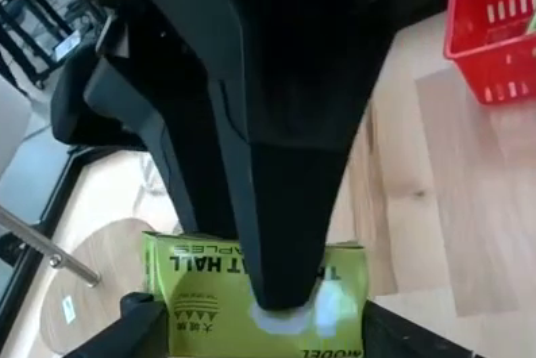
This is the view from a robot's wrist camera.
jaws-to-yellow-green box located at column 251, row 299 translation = Left by 3 mm; up by 9 mm; back by 7 mm.
